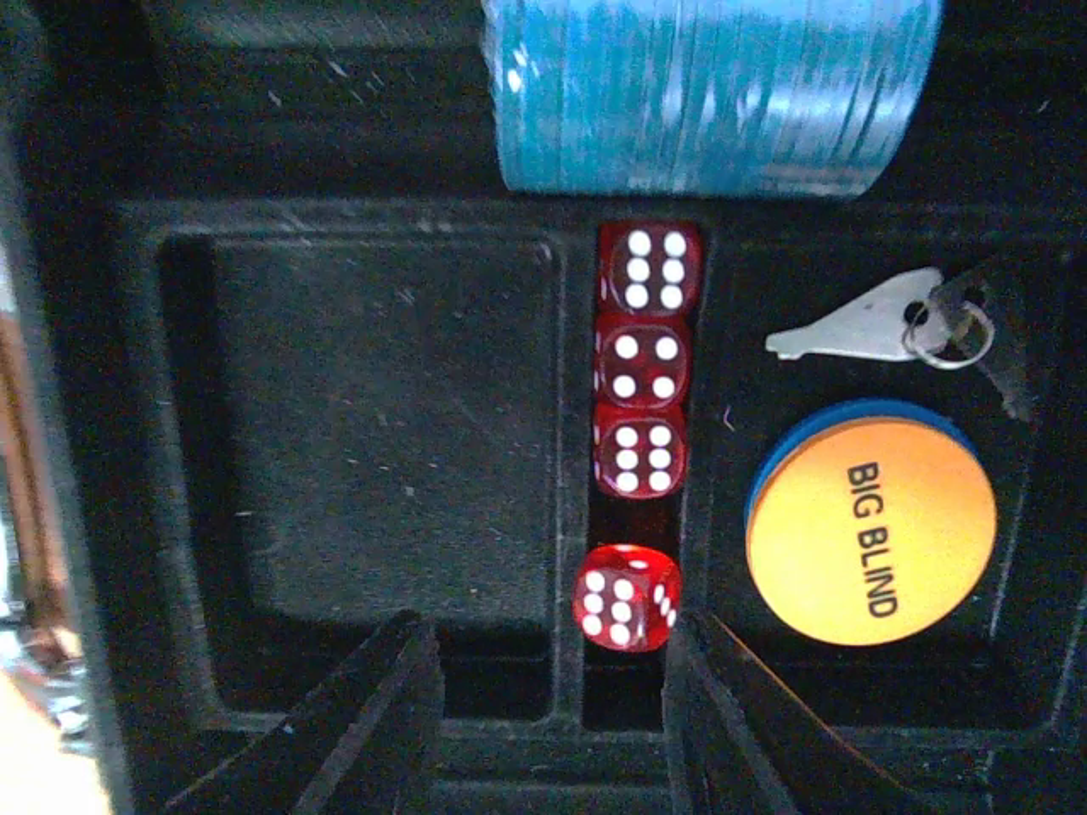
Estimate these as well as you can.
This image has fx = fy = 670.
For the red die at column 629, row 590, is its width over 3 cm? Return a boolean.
False
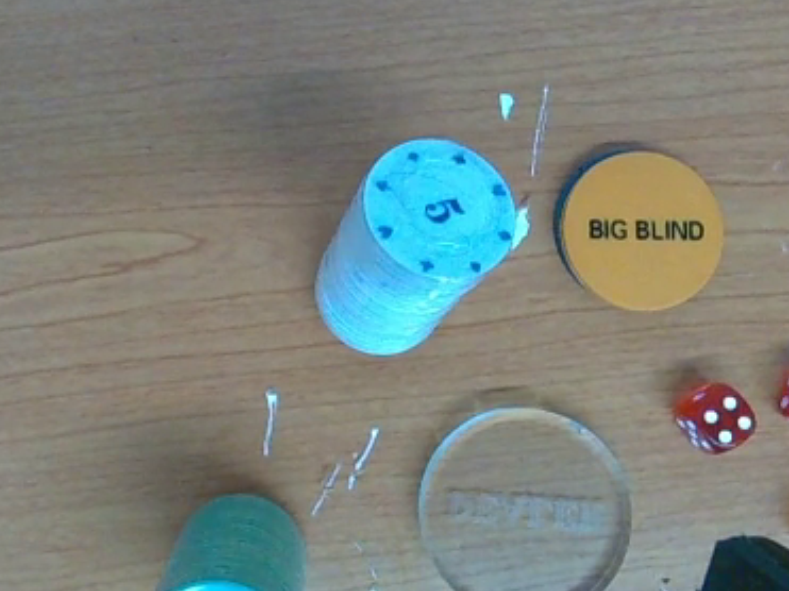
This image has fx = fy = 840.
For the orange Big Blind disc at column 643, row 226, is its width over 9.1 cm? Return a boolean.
False
